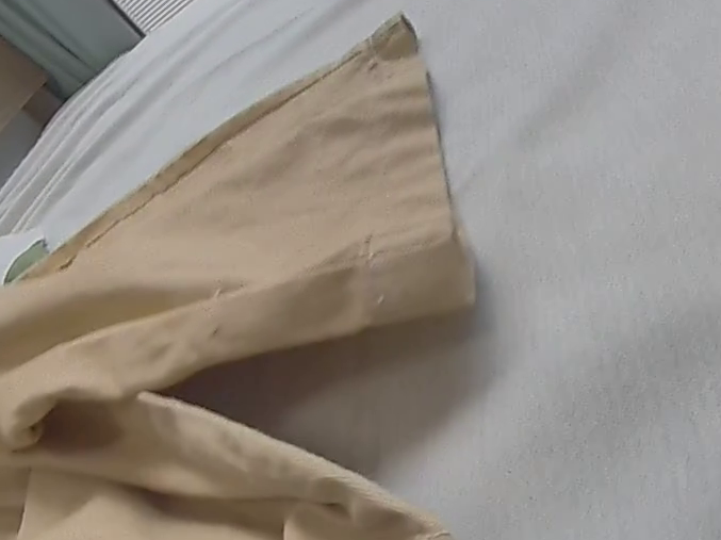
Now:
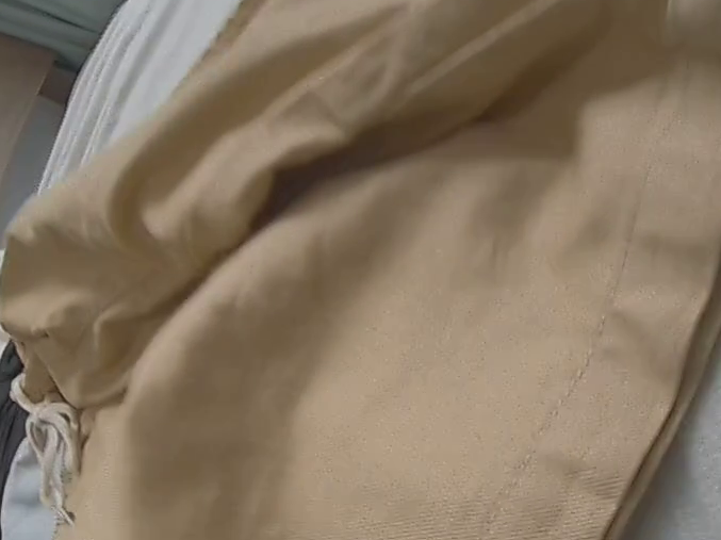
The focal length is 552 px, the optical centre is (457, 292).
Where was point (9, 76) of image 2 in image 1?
out of view
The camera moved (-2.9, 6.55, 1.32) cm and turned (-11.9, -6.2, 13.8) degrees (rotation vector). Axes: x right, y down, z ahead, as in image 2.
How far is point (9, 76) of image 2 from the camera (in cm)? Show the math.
In image 1: out of view, so can't triangulate
Estimated depth ≈ 101.2 cm
